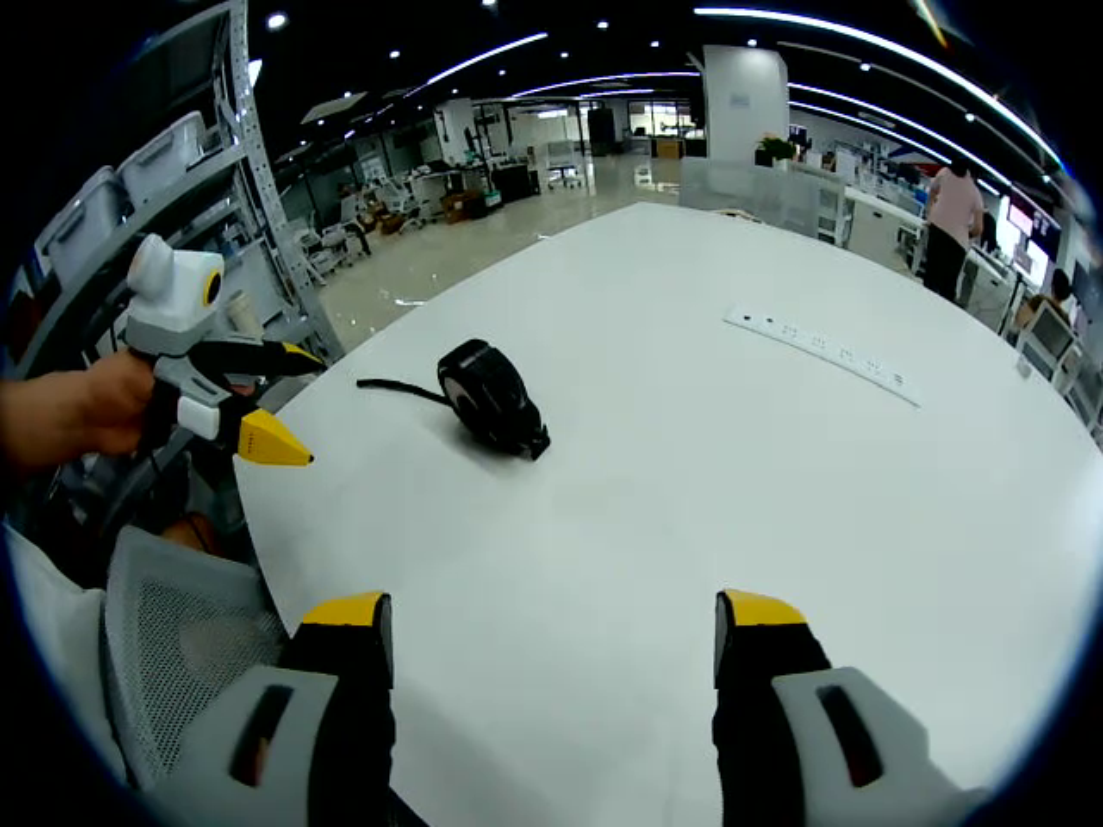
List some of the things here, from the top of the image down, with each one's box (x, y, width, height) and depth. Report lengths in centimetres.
1. white ruler: [724, 307, 196, 100], 33.1 cm
2. black tape measure: [357, 339, 193, 121], 27.4 cm

